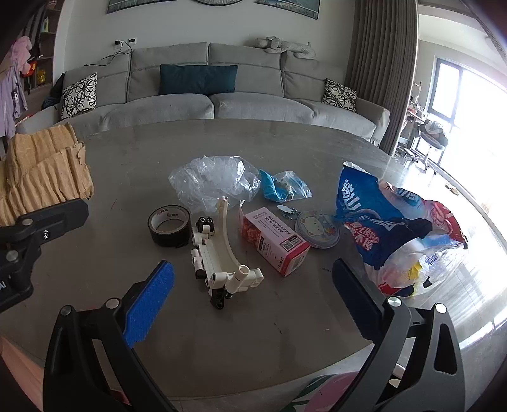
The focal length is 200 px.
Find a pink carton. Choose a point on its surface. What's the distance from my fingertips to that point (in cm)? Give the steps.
Where the fingertips would meet: pixel (254, 261), depth ~ 12.9 cm
Pink carton: pixel (272, 241), depth ~ 17.3 cm
Forward = object depth - fingertip depth = 17.3 - 12.9 = 4.4 cm
Right of the fingertips ~ 1.6 cm
Down from the fingertips ~ -0.6 cm
Straight-line distance = sqrt(forward**2 + right**2 + down**2) = sqrt(4.4**2 + 1.6**2 + (-0.6)**2) = 4.7 cm
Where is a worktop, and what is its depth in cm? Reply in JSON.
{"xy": [127, 196], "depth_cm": 24.2}
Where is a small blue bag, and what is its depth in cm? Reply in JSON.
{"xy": [281, 186], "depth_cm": 27.6}
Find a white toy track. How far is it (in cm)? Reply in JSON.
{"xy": [221, 253], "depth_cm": 16.5}
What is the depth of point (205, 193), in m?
0.22
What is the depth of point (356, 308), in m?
0.07
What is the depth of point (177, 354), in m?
0.11
